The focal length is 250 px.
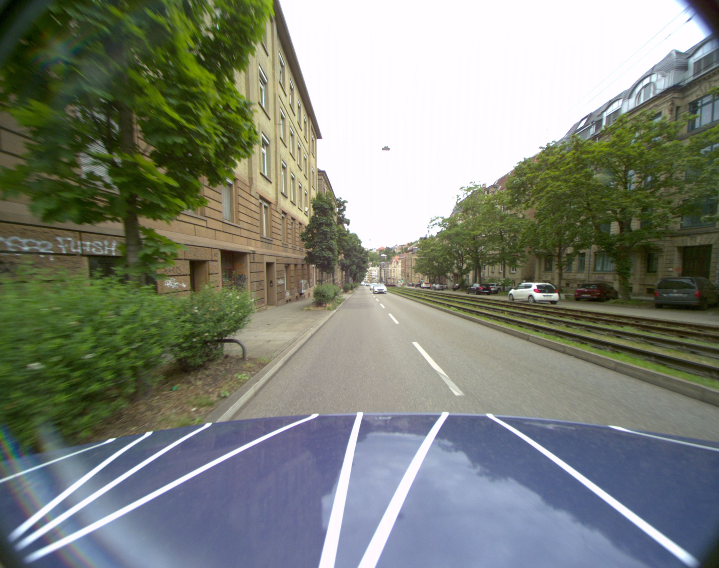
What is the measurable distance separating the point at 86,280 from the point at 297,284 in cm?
1525

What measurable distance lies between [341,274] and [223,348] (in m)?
56.0

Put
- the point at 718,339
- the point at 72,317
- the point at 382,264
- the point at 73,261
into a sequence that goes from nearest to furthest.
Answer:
the point at 72,317 < the point at 73,261 < the point at 718,339 < the point at 382,264

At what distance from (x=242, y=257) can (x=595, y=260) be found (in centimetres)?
3225

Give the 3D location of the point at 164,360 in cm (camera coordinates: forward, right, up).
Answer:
(225, -174, -65)

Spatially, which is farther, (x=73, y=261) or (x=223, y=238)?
(x=223, y=238)

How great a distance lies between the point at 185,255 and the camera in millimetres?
7281

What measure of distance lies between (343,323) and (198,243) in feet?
19.3

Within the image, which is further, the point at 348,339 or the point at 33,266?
the point at 348,339

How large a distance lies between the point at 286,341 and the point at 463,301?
1303 cm

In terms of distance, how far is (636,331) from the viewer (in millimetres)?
7189

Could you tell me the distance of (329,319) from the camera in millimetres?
11055

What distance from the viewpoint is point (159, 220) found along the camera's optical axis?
2495 mm

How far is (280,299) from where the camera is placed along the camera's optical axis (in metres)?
15.6

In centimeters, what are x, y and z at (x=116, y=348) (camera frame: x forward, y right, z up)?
(189, -183, -46)

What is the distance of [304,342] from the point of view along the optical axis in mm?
6606

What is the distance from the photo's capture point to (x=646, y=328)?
23.7ft

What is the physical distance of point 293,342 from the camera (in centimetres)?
654

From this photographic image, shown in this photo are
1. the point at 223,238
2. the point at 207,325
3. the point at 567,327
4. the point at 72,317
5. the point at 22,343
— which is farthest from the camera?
the point at 223,238

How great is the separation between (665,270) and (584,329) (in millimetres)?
20782

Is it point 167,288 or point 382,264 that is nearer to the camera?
point 167,288

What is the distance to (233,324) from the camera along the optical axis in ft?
12.2

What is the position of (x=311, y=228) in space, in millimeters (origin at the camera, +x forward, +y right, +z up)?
(14328, -2817, 3318)
